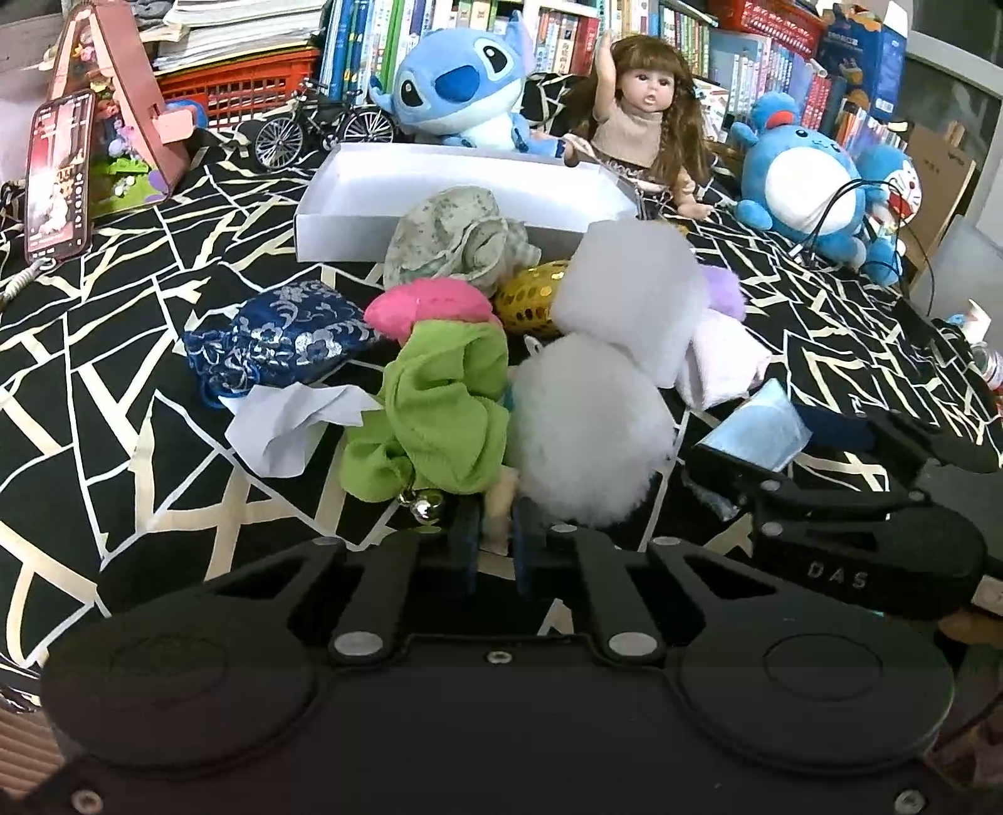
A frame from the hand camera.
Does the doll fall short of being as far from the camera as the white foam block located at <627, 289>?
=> no
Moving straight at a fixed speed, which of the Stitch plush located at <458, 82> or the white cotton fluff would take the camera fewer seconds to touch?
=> the white cotton fluff
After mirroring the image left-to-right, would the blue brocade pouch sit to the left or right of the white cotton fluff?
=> right
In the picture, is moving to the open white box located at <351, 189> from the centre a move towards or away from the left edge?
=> towards
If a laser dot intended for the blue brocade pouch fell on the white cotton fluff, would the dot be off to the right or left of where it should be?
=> right
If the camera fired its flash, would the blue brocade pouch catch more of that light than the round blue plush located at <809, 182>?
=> yes
